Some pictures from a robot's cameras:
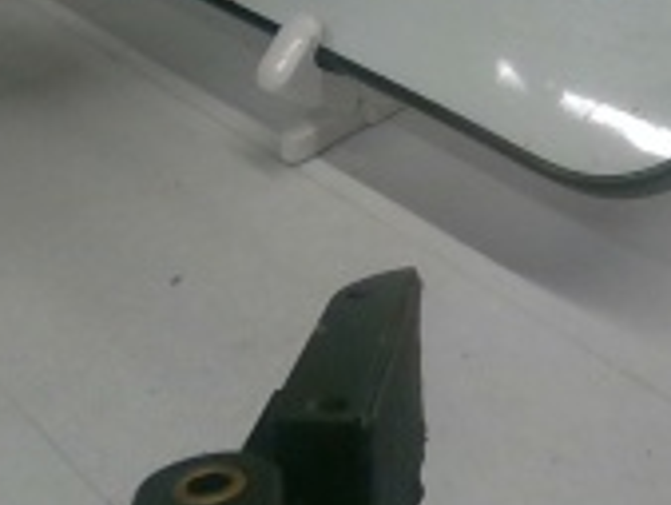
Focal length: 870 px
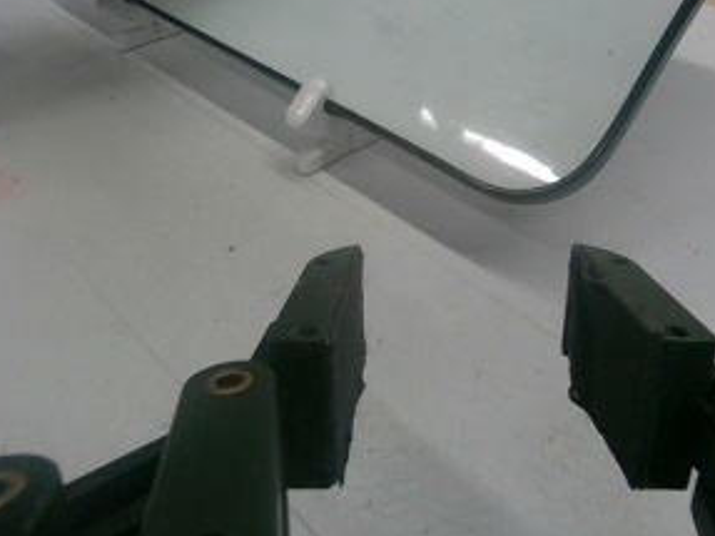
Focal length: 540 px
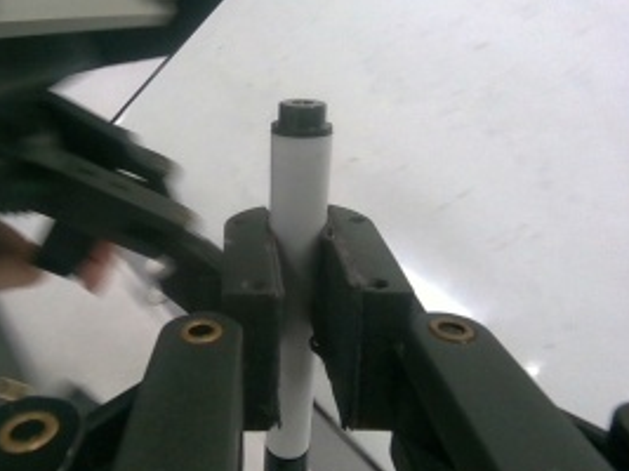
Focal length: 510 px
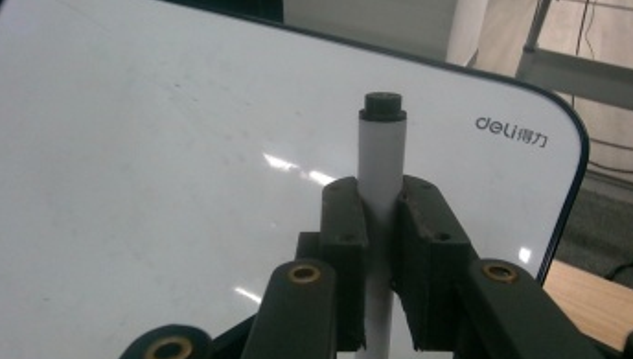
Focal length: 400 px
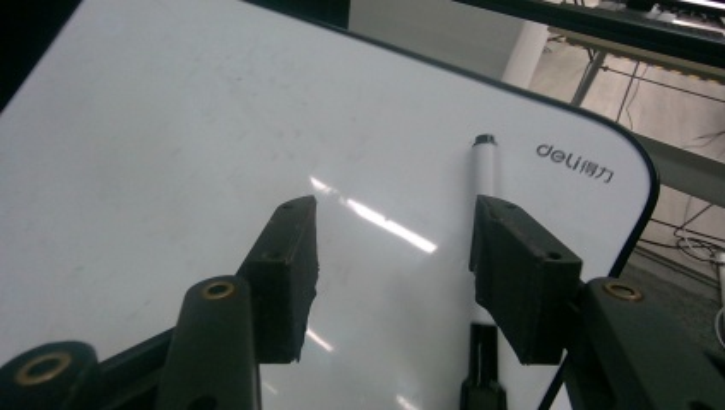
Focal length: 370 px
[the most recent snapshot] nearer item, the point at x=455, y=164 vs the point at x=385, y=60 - The point at x=455, y=164.
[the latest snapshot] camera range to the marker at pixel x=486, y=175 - 0.15 metres.
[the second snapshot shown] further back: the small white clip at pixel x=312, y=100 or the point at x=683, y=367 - The small white clip at pixel x=312, y=100.
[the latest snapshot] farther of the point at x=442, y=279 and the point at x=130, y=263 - The point at x=130, y=263.
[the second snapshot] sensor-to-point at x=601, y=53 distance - 0.16 metres.
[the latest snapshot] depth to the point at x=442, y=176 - 0.16 metres.
